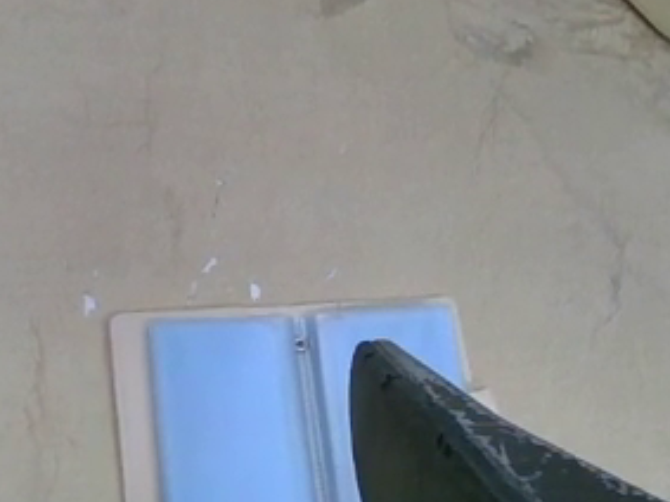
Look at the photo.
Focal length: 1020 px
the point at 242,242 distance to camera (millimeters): 425
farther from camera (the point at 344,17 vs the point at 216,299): point at 344,17
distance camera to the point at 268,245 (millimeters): 431
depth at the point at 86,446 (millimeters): 374
